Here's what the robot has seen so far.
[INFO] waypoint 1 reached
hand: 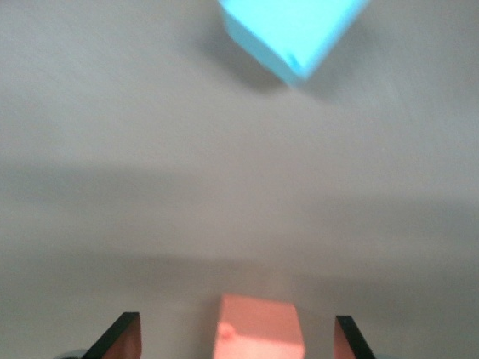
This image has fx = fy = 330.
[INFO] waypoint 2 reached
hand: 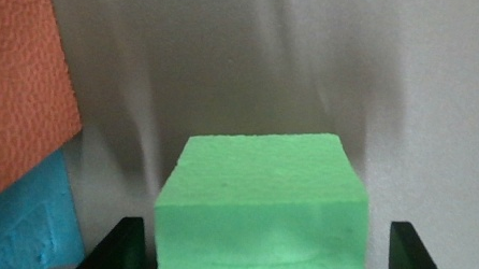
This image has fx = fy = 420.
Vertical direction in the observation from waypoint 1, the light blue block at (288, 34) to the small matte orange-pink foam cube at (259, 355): down.
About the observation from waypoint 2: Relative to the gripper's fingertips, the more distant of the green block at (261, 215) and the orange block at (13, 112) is the orange block.
